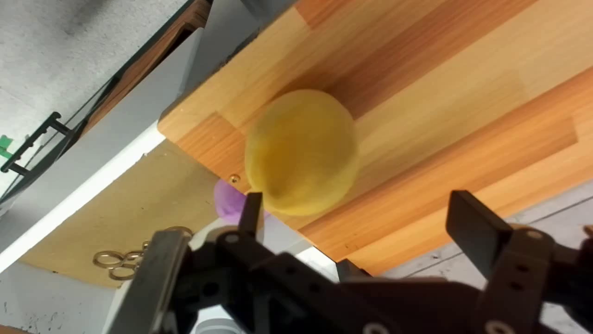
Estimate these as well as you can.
The plushy has a width of 60 millimeters.
